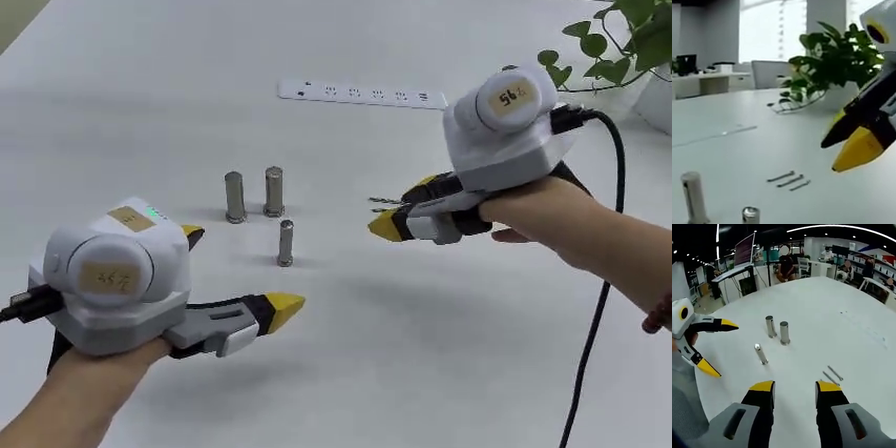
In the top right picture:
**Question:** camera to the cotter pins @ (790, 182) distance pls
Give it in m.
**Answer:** 0.325 m.

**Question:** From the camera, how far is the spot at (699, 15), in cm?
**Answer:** 542.7 cm.

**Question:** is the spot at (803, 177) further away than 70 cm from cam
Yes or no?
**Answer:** No.

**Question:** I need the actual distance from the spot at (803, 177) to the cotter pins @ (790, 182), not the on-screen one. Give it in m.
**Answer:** 0.025 m.

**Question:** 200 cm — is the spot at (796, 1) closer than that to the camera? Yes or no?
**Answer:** No.

